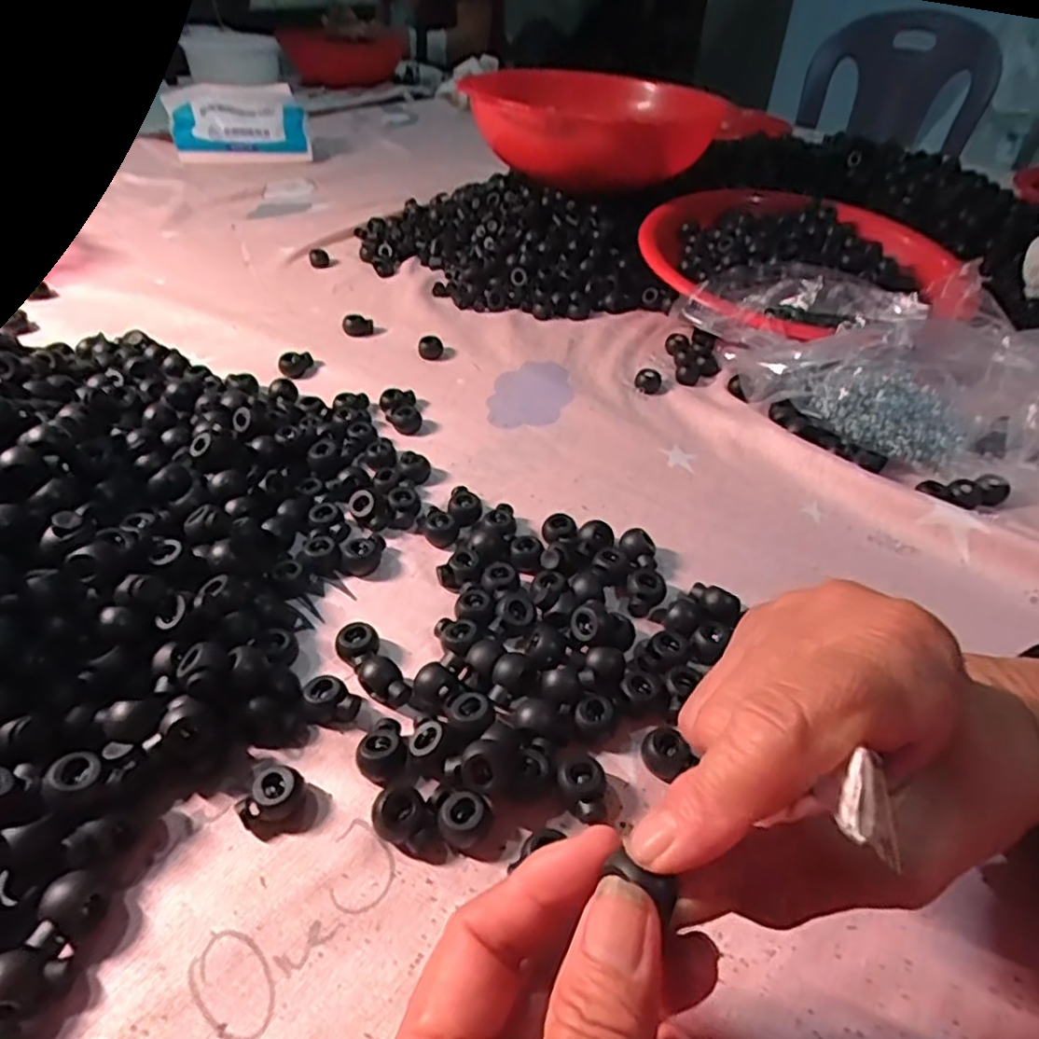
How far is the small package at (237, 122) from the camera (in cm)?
80.7
